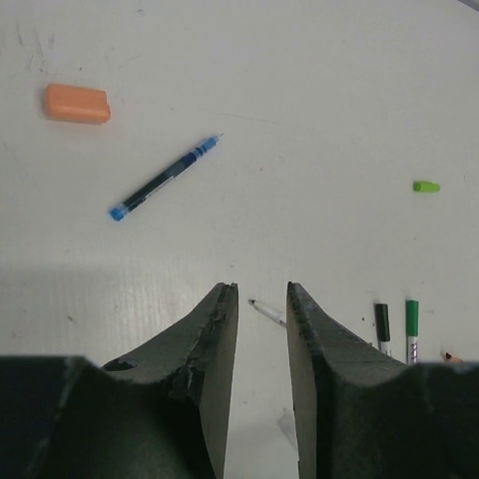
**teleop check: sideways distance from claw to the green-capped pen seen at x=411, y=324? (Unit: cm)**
For the green-capped pen seen at x=411, y=324: 17.3 cm right.

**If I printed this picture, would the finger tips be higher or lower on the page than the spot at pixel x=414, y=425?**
In the picture, the finger tips appear higher than the spot at pixel x=414, y=425.

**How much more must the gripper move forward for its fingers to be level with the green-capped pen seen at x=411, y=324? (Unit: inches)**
Something like 5.4 in.

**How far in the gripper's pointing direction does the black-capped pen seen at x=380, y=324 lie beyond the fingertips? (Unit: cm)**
12.6 cm in the pointing direction.

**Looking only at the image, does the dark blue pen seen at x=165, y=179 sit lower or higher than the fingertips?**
The dark blue pen seen at x=165, y=179 is higher in the image.

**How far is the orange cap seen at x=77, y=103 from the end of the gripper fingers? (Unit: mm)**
218 mm, roughly.

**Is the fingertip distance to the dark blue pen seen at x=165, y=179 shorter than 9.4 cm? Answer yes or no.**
No

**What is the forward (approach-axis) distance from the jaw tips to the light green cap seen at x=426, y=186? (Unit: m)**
0.293 m or so.

